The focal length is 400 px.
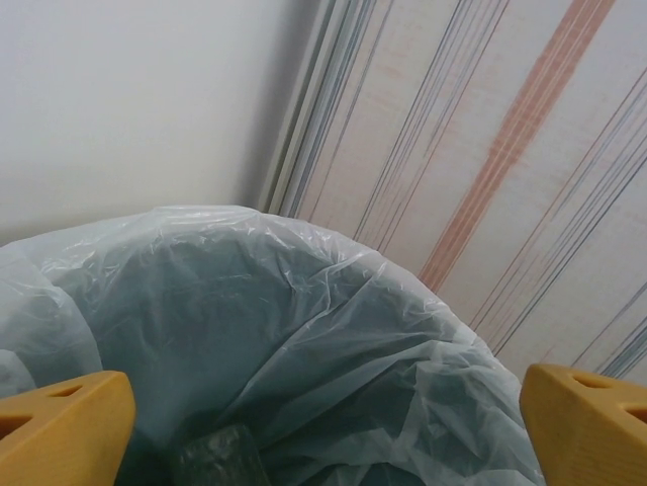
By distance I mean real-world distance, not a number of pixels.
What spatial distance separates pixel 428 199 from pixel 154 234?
0.372 metres

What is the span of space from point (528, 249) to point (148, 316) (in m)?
0.417

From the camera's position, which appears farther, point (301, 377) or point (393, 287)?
point (301, 377)

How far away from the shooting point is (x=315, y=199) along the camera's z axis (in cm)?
57.9

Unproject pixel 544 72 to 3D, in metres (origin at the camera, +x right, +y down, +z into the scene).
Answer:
(0.234, -0.175, 0.406)

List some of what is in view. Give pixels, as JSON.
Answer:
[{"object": "crumpled clear bottle", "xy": [217, 458]}]

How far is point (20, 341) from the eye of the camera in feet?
0.471

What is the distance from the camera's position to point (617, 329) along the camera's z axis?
43.7cm

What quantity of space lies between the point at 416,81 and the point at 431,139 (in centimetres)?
7.0

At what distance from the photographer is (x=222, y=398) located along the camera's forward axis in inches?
12.20

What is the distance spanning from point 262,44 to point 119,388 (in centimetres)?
50.5

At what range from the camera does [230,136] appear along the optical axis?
1.811 feet

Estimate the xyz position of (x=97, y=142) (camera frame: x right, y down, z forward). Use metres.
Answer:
(-0.220, -0.097, 0.387)

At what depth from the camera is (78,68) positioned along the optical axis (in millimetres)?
335

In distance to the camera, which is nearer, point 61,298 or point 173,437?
point 61,298

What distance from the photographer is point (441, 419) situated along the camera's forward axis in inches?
8.96

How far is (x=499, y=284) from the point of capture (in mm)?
485

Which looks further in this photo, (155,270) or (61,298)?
(155,270)
